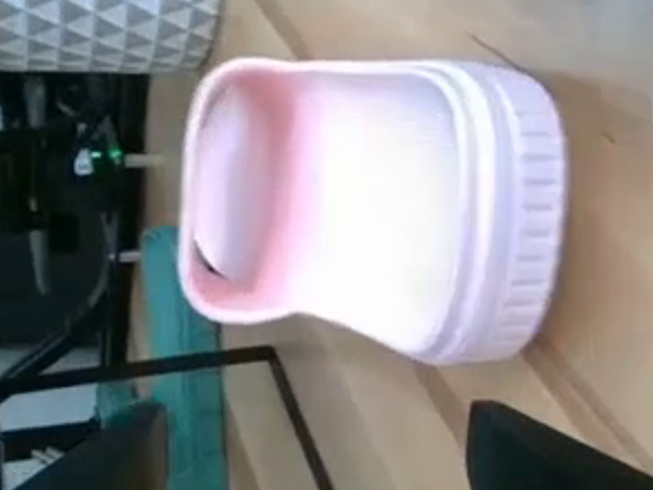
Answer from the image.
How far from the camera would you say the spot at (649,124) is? Maybe 6.4 in.
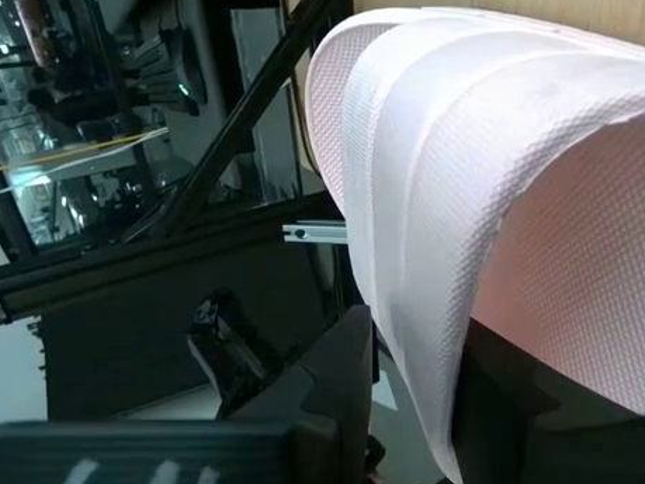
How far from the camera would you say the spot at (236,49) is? Maybe 32.3 in.
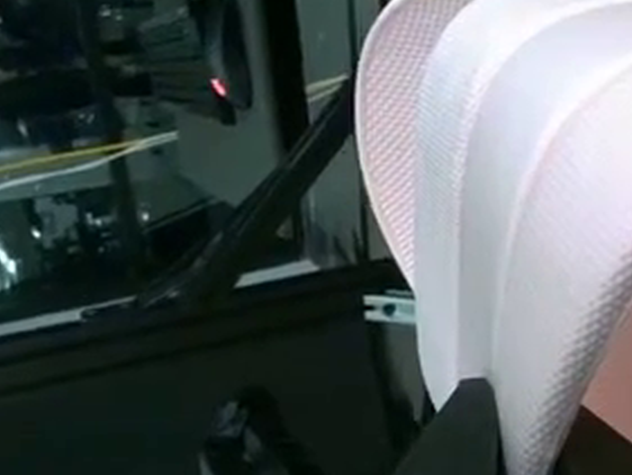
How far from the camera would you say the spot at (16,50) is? Maybe 131.3 in.
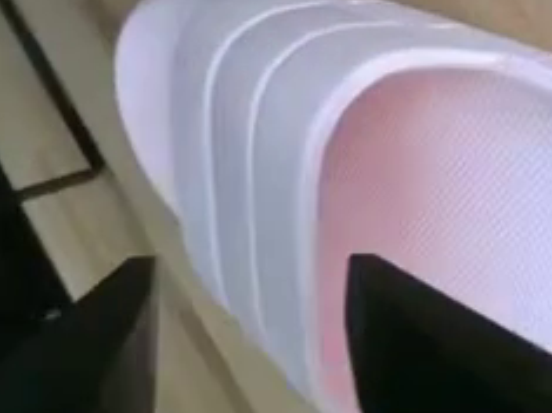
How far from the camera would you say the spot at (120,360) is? Maybe 2.9 in.
